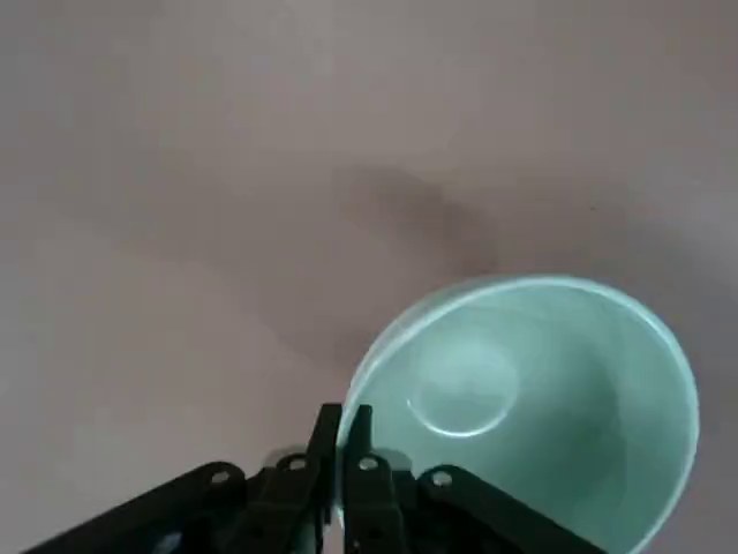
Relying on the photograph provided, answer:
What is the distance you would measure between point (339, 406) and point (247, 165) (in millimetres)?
145

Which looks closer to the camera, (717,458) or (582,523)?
(582,523)

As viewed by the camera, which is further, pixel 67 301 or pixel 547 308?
pixel 67 301

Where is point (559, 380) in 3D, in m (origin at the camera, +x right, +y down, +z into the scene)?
(0.073, 0.038, 0.172)

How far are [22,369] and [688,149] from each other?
0.416 meters

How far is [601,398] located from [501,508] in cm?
9.3

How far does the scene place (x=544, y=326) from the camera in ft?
0.545

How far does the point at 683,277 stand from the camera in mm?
212

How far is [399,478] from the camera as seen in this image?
10.9 centimetres

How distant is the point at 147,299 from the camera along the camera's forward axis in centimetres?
27.2

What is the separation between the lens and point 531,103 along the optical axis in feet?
0.661

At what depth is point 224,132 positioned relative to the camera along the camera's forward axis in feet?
0.759

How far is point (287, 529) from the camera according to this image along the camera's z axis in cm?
8.0

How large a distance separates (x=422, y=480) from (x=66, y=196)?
26.4cm

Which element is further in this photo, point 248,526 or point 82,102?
point 82,102

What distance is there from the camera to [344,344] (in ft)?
0.838

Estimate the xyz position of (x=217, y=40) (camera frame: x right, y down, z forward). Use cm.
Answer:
(-7.5, -11.9, 21.8)

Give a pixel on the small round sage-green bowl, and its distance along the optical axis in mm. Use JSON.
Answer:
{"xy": [525, 404], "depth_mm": 183}
